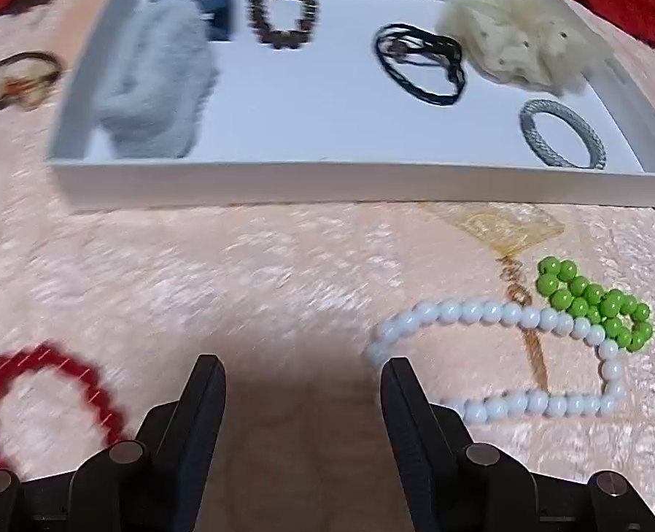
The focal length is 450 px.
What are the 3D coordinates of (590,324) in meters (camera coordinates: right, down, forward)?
(0.116, 0.025, 0.172)

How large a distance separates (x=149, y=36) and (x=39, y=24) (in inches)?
5.95

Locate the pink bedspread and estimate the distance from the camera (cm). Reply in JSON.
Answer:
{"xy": [234, 283], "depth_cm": 16.6}

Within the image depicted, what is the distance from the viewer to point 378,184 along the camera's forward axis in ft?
0.59

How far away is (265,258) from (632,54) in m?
0.42

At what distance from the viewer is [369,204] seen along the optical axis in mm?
192

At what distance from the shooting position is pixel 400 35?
247mm

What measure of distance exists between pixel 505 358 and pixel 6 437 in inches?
7.55

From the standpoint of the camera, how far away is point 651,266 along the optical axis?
0.660ft

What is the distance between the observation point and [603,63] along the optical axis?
26.4 centimetres

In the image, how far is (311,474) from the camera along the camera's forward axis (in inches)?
5.37

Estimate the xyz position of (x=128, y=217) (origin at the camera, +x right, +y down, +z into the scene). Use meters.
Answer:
(-0.083, -0.020, 0.174)

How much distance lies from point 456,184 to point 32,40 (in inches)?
10.85

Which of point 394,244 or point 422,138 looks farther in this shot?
point 422,138

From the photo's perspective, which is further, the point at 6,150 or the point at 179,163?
the point at 6,150

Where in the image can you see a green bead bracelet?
(595, 301)

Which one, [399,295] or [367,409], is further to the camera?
[399,295]

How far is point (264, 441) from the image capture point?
140mm

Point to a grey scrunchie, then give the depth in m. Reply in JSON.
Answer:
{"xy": [154, 93], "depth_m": 0.159}

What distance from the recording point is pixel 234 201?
7.07 inches
